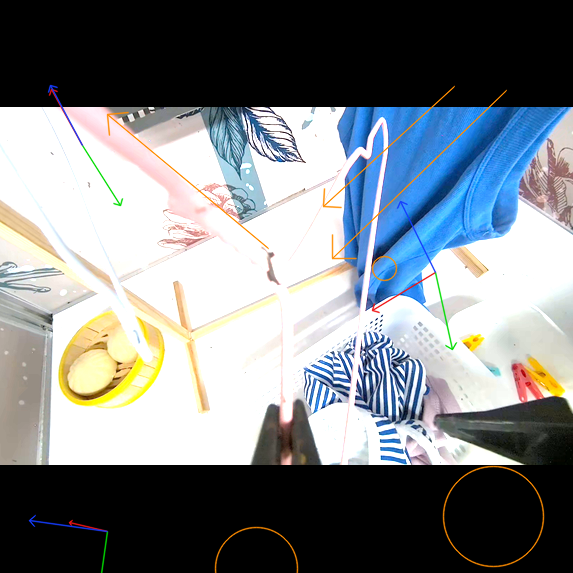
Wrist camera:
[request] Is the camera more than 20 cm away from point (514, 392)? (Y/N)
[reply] Y.
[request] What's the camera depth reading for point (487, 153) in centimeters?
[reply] 21.7 cm.
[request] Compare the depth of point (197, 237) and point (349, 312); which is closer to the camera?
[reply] Point (349, 312).
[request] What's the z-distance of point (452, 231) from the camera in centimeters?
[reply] 28.7 cm.
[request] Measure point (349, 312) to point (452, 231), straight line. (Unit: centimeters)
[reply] 24.4 cm.
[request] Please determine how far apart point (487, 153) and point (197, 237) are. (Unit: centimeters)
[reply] 60.4 cm.
